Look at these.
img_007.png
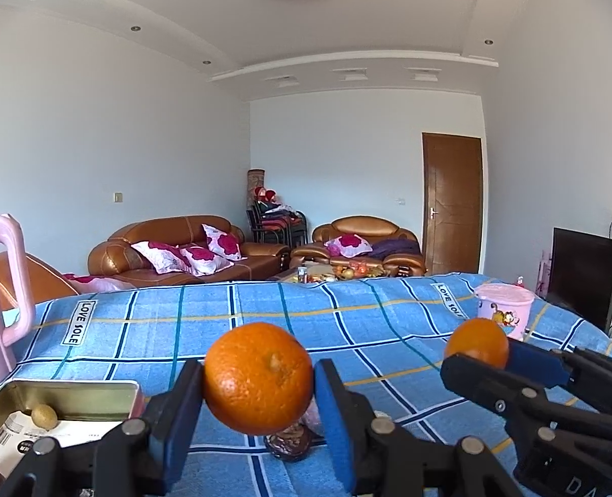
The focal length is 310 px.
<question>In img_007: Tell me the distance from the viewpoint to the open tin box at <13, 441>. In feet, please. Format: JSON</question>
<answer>{"result_ft": 0.4}</answer>
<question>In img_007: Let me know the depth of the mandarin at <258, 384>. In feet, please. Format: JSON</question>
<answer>{"result_ft": 0.3}</answer>
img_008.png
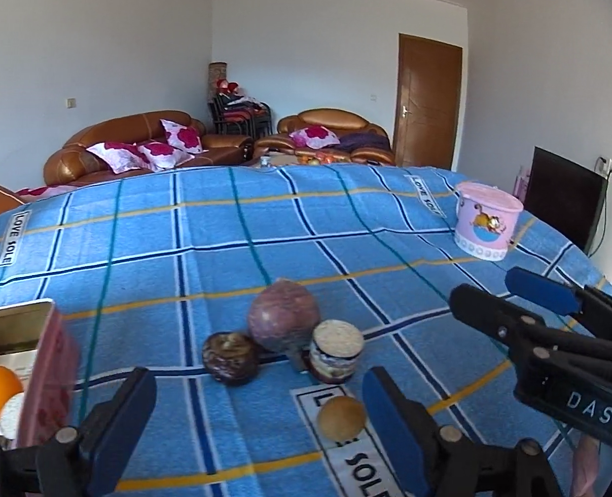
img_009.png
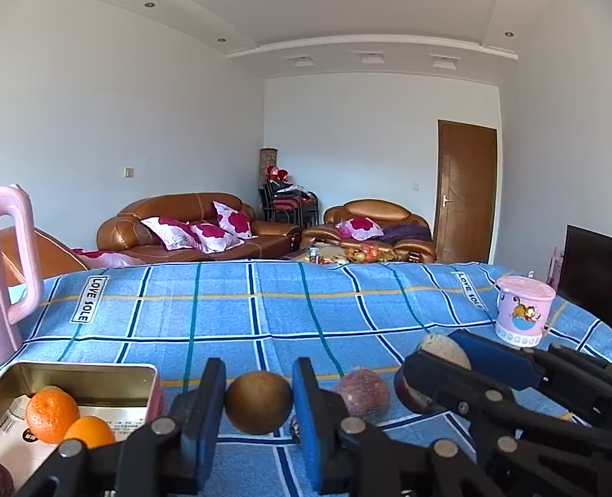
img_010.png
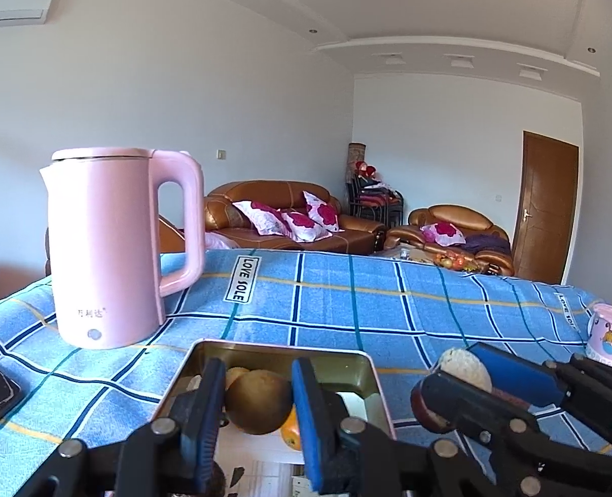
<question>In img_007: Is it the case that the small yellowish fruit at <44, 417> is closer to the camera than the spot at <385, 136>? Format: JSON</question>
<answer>{"result": true}</answer>
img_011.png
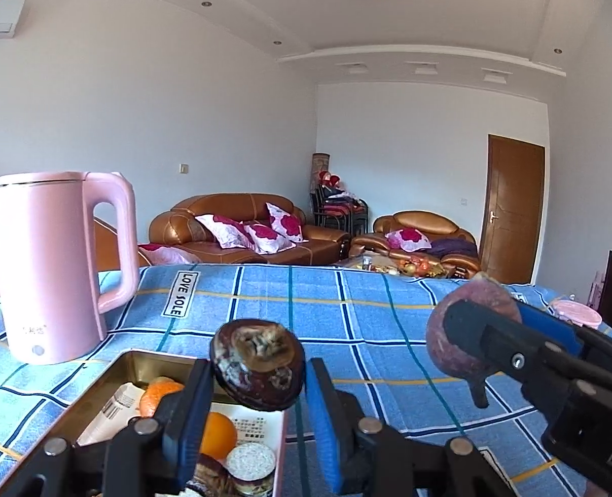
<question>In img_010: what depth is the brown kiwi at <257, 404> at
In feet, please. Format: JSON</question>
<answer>{"result_ft": 0.3}</answer>
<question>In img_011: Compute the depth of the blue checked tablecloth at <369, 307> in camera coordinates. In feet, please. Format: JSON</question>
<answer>{"result_ft": 1.4}</answer>
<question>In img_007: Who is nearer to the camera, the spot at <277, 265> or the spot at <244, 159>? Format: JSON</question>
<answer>{"result": "spot at <277, 265>"}</answer>
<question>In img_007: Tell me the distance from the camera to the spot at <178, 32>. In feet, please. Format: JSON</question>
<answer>{"result_ft": 8.0}</answer>
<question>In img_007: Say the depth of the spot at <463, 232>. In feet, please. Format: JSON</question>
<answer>{"result_ft": 13.2}</answer>
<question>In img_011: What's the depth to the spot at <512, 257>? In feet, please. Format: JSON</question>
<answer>{"result_ft": 12.0}</answer>
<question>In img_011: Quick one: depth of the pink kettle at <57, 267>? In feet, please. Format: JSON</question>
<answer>{"result_ft": 0.8}</answer>
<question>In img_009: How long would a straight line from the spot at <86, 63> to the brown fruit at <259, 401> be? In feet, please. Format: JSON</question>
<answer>{"result_ft": 9.6}</answer>
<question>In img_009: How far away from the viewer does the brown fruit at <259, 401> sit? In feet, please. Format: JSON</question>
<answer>{"result_ft": 0.3}</answer>
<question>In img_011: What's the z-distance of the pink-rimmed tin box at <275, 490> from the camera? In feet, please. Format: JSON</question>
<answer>{"result_ft": 0.4}</answer>
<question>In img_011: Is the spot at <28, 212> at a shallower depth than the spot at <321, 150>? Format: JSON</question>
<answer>{"result": true}</answer>
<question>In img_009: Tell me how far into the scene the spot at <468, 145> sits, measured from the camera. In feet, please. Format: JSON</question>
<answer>{"result_ft": 12.4}</answer>
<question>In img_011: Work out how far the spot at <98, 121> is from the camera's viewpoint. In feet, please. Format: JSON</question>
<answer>{"result_ft": 6.0}</answer>
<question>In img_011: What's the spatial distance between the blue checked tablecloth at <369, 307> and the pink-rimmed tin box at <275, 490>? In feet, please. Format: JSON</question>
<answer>{"result_ft": 1.1}</answer>
